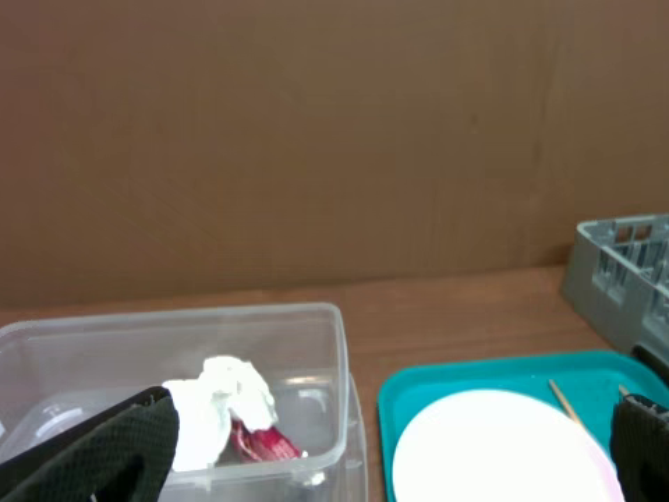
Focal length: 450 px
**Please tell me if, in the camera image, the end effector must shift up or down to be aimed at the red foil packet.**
Down

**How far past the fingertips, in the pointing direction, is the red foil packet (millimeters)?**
Approx. 209 millimetres

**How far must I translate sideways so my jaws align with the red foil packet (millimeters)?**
Left by 119 millimetres

